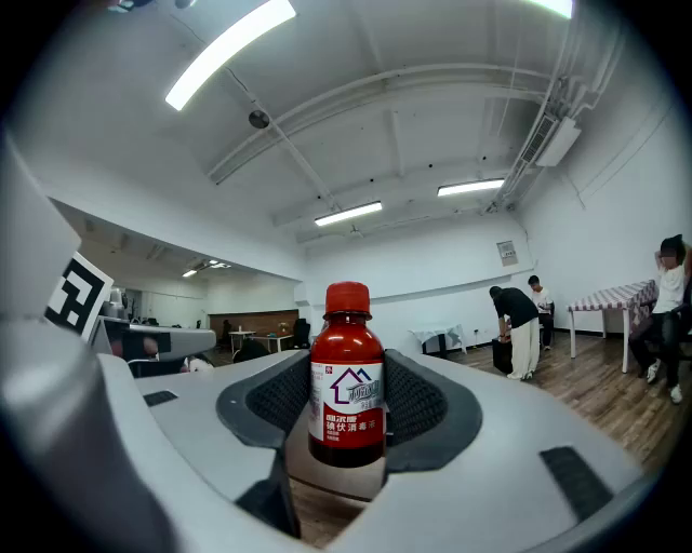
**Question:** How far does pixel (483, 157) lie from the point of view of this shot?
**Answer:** 7.1 ft

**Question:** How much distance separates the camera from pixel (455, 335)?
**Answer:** 8.4 ft

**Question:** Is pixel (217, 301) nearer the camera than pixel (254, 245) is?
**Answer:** no

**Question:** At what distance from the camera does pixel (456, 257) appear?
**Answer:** 11.4 ft

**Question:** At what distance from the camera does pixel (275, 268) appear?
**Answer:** 11.8 ft

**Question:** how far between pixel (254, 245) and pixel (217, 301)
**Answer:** 17.3 ft

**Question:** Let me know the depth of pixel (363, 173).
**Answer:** 9.1 ft

